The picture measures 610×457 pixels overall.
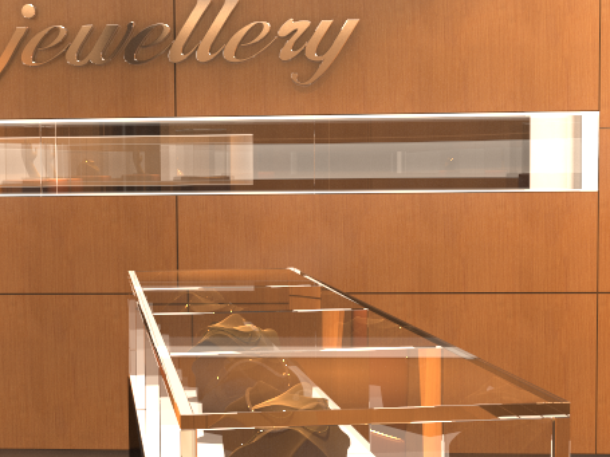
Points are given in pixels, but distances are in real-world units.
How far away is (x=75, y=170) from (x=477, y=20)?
220 cm

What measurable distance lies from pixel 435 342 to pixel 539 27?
3.93m

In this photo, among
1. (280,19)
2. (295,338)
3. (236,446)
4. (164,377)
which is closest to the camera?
(236,446)

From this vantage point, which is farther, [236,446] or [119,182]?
[119,182]

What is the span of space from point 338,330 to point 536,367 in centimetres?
373

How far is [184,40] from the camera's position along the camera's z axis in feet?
19.9

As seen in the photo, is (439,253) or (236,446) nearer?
(236,446)

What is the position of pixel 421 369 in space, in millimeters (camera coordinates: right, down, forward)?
(208, 252, 2149)

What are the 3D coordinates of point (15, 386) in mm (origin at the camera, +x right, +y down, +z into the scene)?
(-1536, 840, 6207)

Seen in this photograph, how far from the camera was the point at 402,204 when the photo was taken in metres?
6.15

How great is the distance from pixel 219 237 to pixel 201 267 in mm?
179

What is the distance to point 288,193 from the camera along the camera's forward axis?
6.15 meters

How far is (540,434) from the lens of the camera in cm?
185

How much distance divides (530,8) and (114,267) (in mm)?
2495

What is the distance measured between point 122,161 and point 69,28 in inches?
29.2

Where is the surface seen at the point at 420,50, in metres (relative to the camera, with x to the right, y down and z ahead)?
(0.58, -0.90, 6.11)

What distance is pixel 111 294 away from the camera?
6185 mm

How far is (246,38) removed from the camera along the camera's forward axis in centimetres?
611

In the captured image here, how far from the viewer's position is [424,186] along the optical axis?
20.2ft

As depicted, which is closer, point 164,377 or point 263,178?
point 164,377

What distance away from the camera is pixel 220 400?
6.10 feet

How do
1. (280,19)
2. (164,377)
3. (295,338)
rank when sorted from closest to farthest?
(164,377)
(295,338)
(280,19)

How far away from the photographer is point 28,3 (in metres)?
6.10
